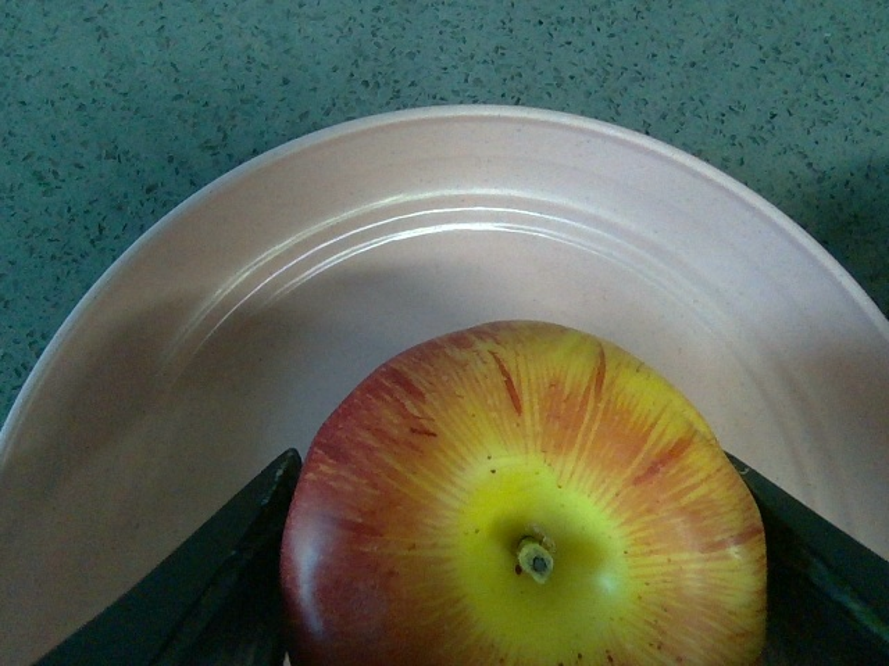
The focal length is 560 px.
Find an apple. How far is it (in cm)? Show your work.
Location: (514, 498)
Opposite edges: (295, 493), (749, 493)
Size in pixels = 749 - 295 = 454 px
True size: about 6.1 cm
Distance from the camera = focal length * true size / size in pixels = 560 * 6.1 / 454 = 7.5 cm
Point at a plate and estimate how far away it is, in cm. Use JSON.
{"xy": [378, 235], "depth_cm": 13.9}
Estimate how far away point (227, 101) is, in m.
0.162
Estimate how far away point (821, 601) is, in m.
0.068
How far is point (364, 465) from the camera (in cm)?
7.2
